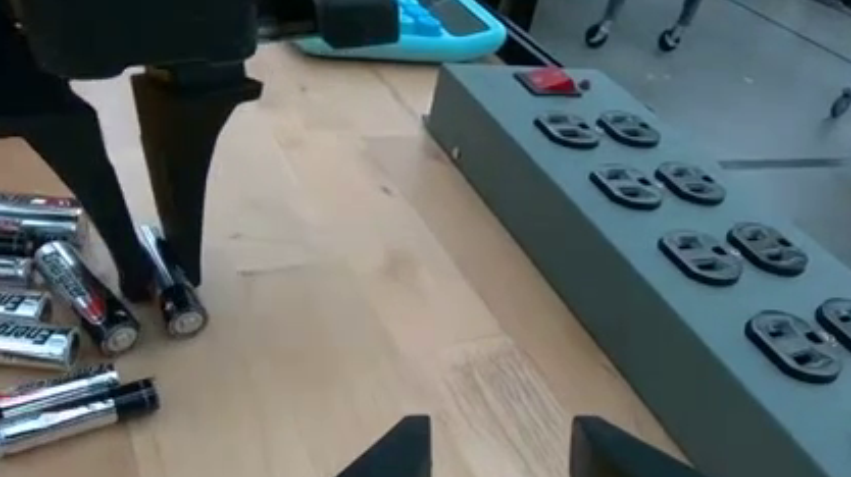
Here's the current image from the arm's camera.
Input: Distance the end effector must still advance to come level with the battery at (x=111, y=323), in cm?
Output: The battery at (x=111, y=323): 9.8 cm.
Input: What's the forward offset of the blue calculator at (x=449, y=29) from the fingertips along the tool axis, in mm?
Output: 399 mm in the pointing direction.
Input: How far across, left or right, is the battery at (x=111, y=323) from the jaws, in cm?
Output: My estimate is 11.3 cm left.
